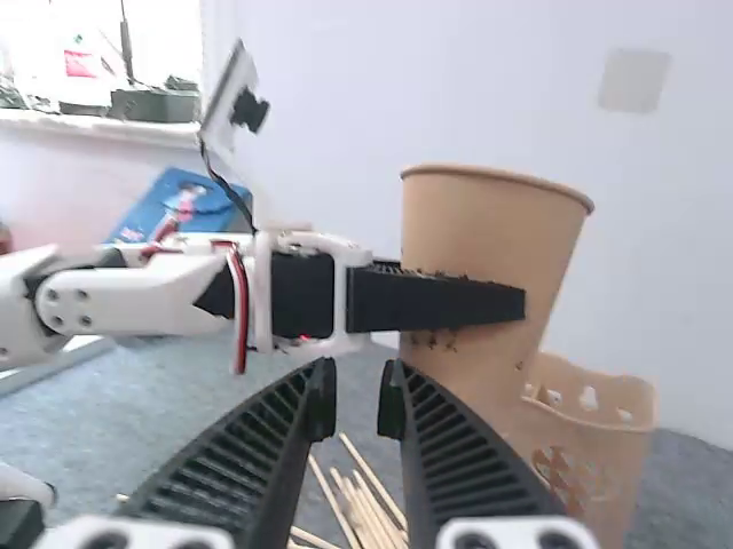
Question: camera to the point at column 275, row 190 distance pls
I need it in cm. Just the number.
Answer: 79.7

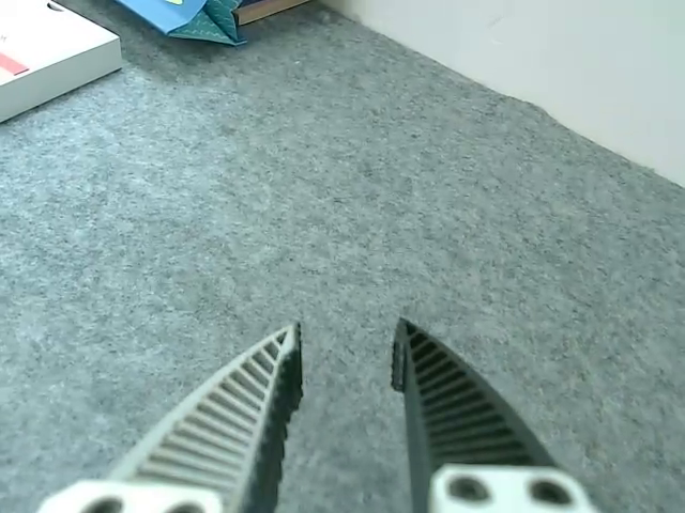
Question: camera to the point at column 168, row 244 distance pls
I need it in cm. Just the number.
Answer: 24.4

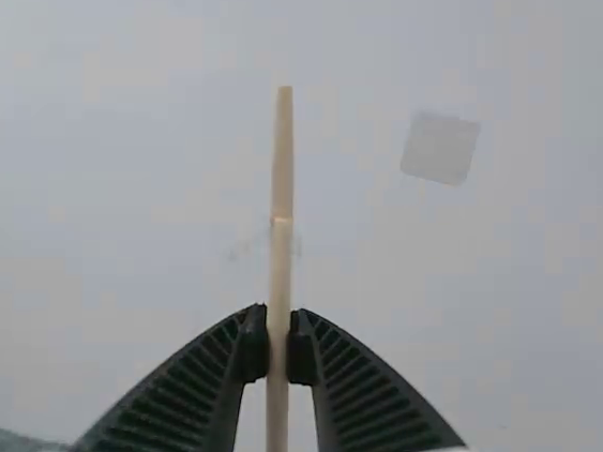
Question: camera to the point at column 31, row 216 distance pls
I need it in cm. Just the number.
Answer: 50.0

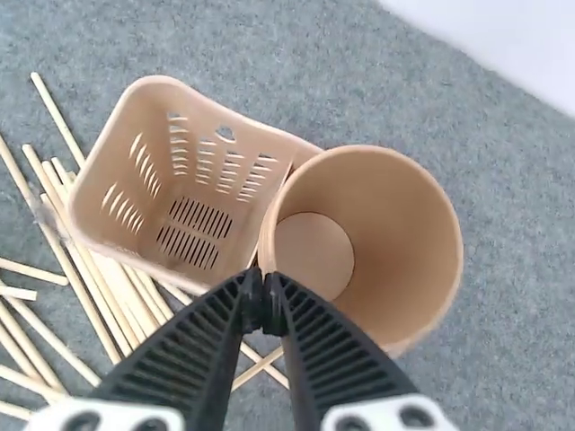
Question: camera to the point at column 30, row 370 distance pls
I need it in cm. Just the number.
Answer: 26.8

